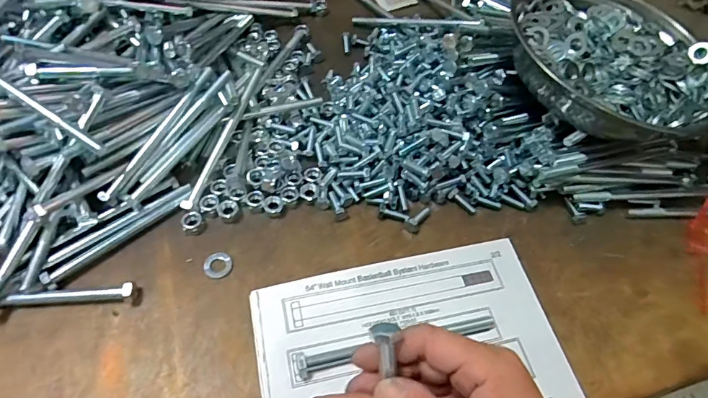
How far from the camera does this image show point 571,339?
1.235ft

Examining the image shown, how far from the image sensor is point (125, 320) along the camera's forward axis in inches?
13.73

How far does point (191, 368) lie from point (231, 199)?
148 mm

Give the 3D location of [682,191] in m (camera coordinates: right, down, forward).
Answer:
(0.340, -0.008, 0.456)

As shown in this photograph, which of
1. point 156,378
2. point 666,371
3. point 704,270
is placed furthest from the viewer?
point 704,270

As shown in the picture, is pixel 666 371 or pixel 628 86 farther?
pixel 628 86

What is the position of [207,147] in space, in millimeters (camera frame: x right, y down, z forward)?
(-144, -51, 432)

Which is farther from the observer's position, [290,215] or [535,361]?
[290,215]

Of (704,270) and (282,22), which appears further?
(282,22)

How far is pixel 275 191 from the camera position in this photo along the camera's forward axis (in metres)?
0.413

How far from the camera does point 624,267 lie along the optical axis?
0.419 meters

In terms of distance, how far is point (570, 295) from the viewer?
1.291ft

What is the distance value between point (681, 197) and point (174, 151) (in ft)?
1.677

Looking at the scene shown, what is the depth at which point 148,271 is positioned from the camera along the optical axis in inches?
14.58

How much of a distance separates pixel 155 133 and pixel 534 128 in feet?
1.231

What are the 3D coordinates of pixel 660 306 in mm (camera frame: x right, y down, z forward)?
(276, 97, 398)

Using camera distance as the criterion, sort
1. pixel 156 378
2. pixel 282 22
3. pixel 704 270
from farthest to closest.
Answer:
pixel 282 22 > pixel 704 270 > pixel 156 378

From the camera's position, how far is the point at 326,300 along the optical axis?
35.2cm

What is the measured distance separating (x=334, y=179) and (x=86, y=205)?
0.217 meters

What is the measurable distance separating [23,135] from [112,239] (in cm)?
10.8

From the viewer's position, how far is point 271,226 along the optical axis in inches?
16.07

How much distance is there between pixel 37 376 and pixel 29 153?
0.571 feet

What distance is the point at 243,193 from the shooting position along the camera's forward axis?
41.3cm
